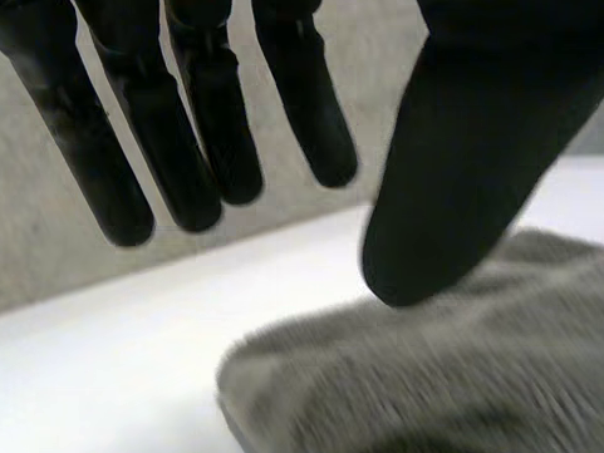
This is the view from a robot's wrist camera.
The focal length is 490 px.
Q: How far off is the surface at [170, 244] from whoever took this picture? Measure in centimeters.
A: Roughly 72.6 cm.
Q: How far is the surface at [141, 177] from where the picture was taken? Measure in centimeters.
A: Roughly 70.0 cm.
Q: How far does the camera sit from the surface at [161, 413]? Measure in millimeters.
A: Roughly 370 mm.
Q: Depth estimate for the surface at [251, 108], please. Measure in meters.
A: Roughly 0.757 m.
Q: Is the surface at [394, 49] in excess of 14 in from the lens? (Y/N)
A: Y.
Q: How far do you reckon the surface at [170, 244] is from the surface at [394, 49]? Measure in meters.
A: Roughly 0.495 m.
